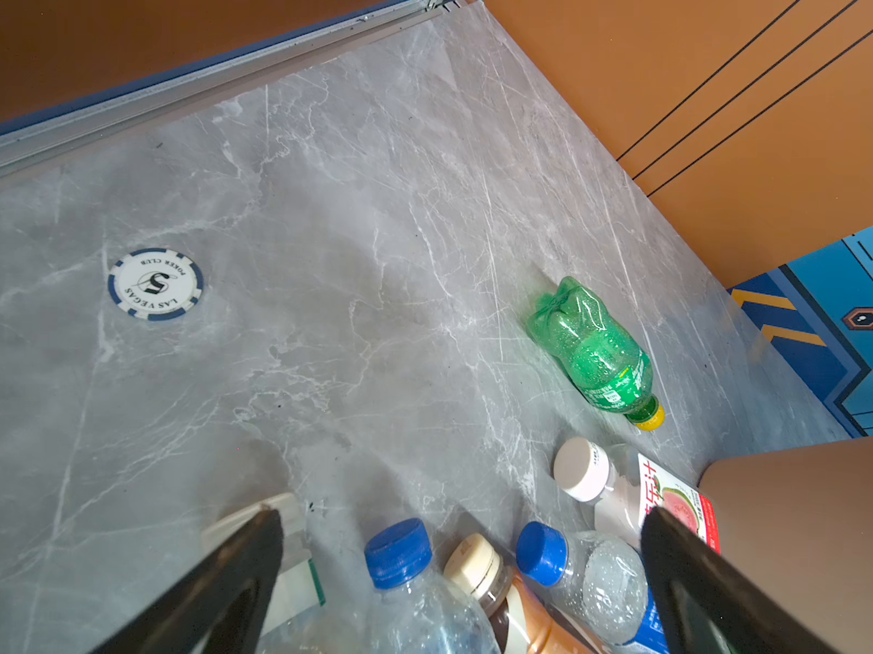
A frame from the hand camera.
Q: With respect to the poker chip at pixel [154, 280], what is the relative position of the labelled bottle at pixel [609, 478] along the camera's left/right, up/down and forward/back axes? Measure in mm. No need to be exact.
A: right 274, down 128, forward 67
Q: The crushed green bottle at pixel [572, 325] must be brought in line with the gripper. Does it move left or right in the image?
A: left
Q: To bring the labelled bottle at pixel [609, 478] over to the crushed green bottle at pixel [572, 325], does the robot need to move it down or up in the image?
A: up
Q: With a forward move of 400 mm, do the fingertips end up short of where they'd be level with the crushed green bottle at pixel [572, 325]?
A: no
